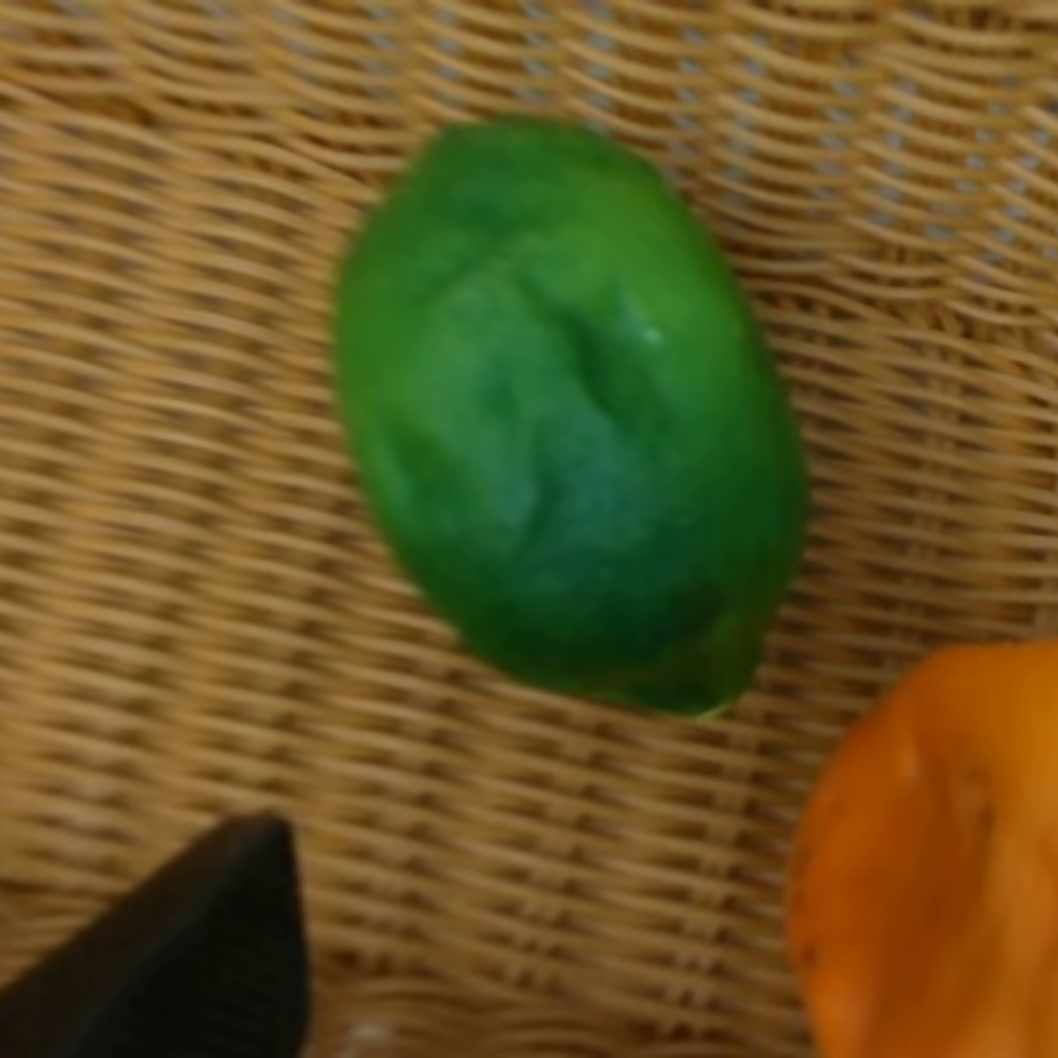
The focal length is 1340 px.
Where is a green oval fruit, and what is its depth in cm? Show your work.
Position in the image: (569, 417)
Edges: (373, 506), (764, 343)
Span in pixels = √((764 - 373)² + (506 - 343)²) = 424 px
Actual span ≈ 6.0 cm
Distance from the camera = focal length · actual span / span in pixels = 1340 · 6.0 / 424 = 19.0 cm
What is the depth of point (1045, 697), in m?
0.183
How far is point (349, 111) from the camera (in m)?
0.233
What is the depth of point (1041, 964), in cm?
16.6
